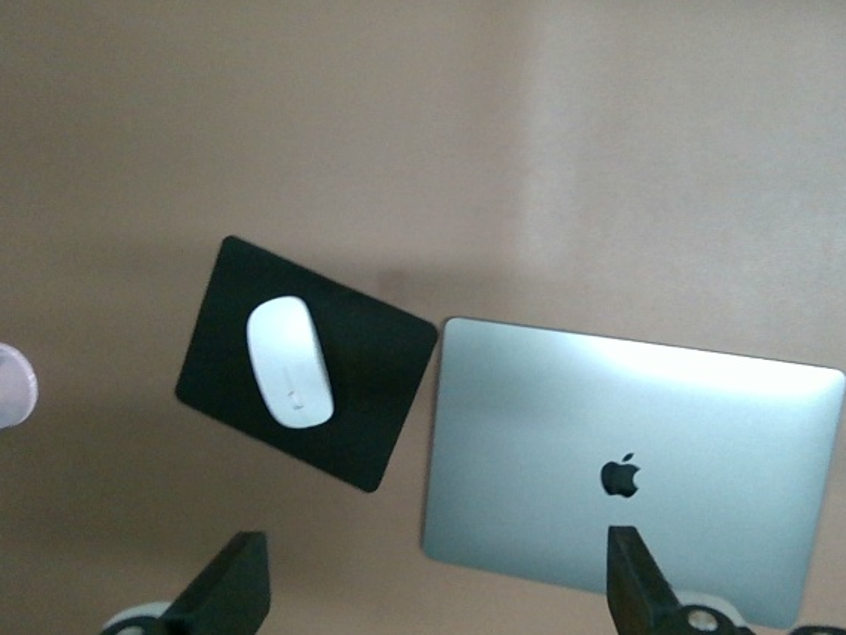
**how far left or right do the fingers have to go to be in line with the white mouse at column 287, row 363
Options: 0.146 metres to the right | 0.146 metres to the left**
0.146 metres to the left

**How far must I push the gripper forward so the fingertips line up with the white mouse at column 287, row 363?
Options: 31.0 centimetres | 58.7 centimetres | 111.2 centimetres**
31.0 centimetres

